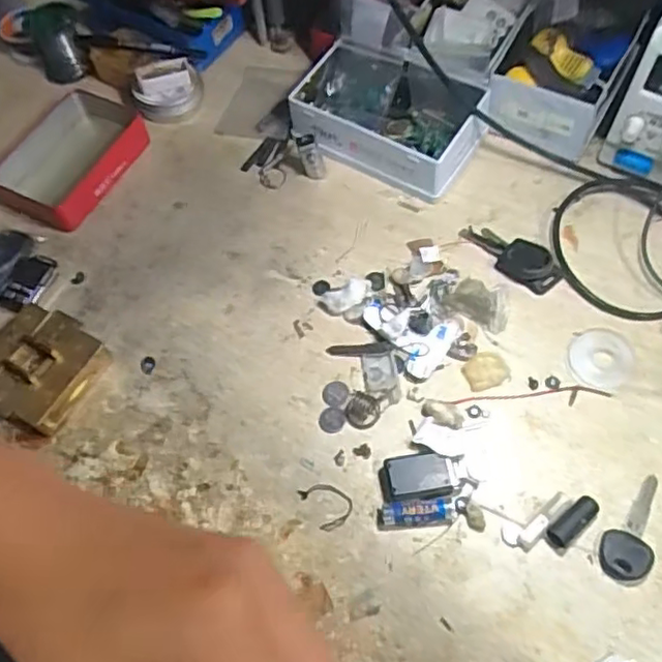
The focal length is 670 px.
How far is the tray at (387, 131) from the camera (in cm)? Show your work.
Endpoints: (302, 77), (471, 155)
Real size ≈ 16.9 cm
Size in the image = √((471 − 302)² + (155 − 77)²) = 186 px
Depth = focal length × real size ÷ size in the image = 670 × 16.9 ÷ 186 = 60.9 cm
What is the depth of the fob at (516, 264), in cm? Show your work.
Endpoints: (465, 228), (558, 282)
Real size ≈ 8.8 cm
Size in the image = √((558 − 465)² + (282 − 228)²) = 108 px
Depth = focal length × real size ÷ size in the image = 670 × 8.8 ÷ 108 = 54.6 cm
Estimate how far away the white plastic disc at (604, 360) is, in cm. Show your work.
Endpoints: (566, 360), (634, 360)
Real size ≈ 5.2 cm
Size in the image = 634 − 566 = 68 px
Depth = focal length × real size ÷ size in the image = 670 × 5.2 ÷ 68 = 51.2 cm
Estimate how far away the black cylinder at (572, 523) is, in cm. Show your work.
Endpoints: (550, 545), (595, 500)
Real size ≈ 4.3 cm
Size in the image = √((595 − 550)² + (545 − 500)²) = 64 px
Depth = focal length × real size ÷ size in the image = 670 × 4.3 ÷ 64 = 45.0 cm
